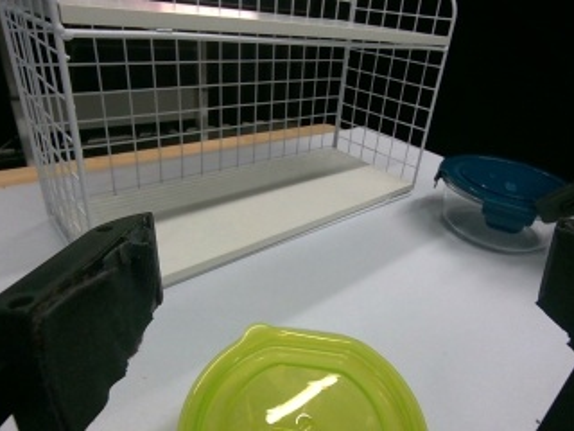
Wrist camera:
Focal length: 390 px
1. Checking: how far is the spot at [70, 293] from my camera right now?
It's about 6.3 cm away.
2. Q: distance between the spot at [330, 178] and the green-lidded container at [304, 383]?
That's roughly 35.4 cm.
3. Depth reading at the spot at [436, 311]?
Maybe 32.1 cm.
4. Range to the green-lidded container at [304, 383]?
I'd estimate 18.7 cm.
5. I'm wondering how far the spot at [461, 397] is from the spot at [115, 246].
About 25.6 cm, straight-line.
6. How far does the spot at [115, 246] lie from the point of view of this shot?
Maybe 7.6 cm.
7. Depth to the spot at [15, 300], please.
Around 5.9 cm.
8. Need to know the nearer one: the spot at [216, 279] or the spot at [330, 178].
the spot at [216, 279]
